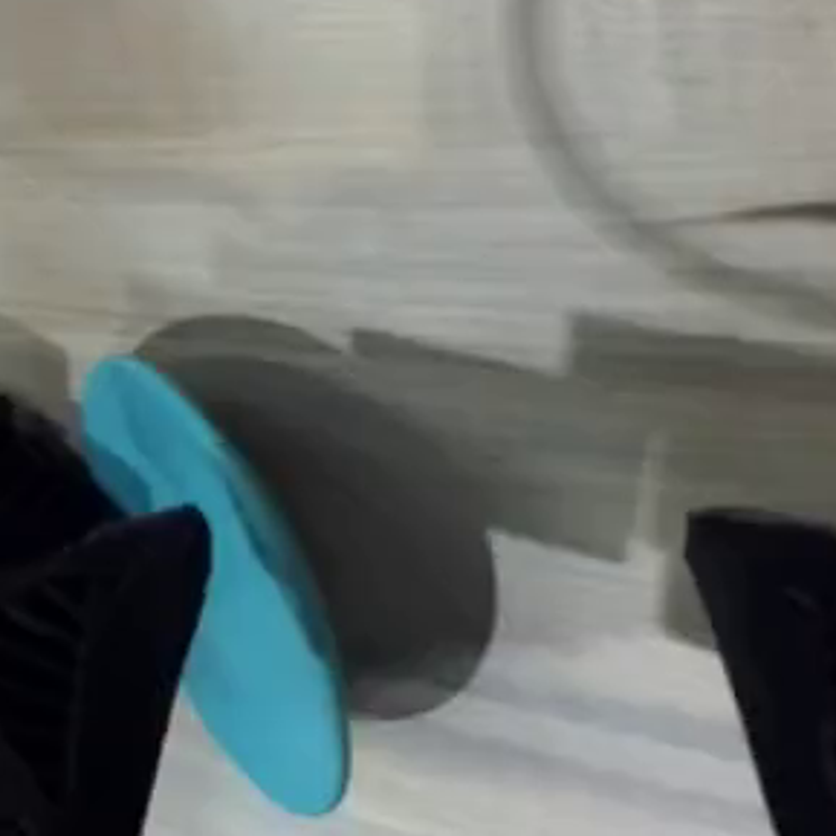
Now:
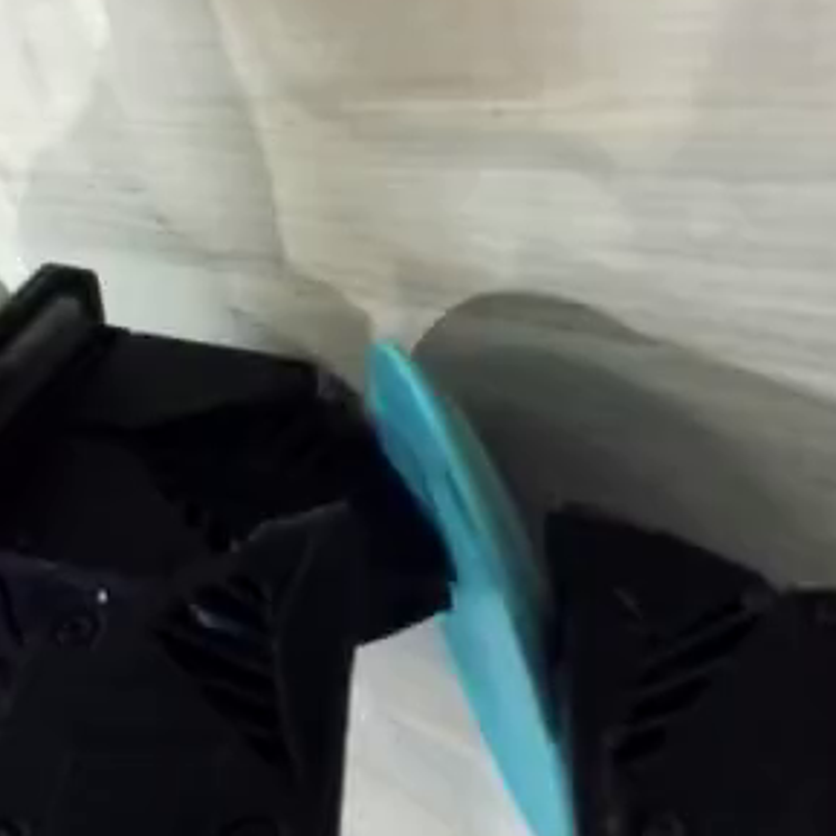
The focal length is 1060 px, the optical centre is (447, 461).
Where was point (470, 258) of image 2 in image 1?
[159, 286]
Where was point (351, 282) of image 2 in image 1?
[39, 314]
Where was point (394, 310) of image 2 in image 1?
[88, 339]
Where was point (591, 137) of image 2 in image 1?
[263, 172]
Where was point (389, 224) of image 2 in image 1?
[75, 257]
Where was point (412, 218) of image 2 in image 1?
[99, 250]
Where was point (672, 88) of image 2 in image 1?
[330, 128]
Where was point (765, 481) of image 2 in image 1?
[446, 467]
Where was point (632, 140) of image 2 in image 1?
[299, 174]
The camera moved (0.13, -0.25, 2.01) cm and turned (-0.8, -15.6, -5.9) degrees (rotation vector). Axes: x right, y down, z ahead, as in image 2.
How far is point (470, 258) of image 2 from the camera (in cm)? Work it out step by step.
In image 1: (159, 286)
Lens distortion: small
Without the rotation = (159, 286) rotated by (0.8, 15.6, 5.9) degrees = (473, 263)
Parallax in y = 263 − 258 = 5 px, too small to triangulate
Depth ≈ 22.6 cm
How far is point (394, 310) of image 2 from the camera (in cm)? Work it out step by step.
In image 1: (88, 339)
Lens distortion: small
Without the rotation = (88, 339) rotated by (0.8, 15.6, 5.9) degrees = (403, 310)
Parallax in x = 403 − 394 = 9 px, too small to triangulate
Depth ≈ 25.1 cm
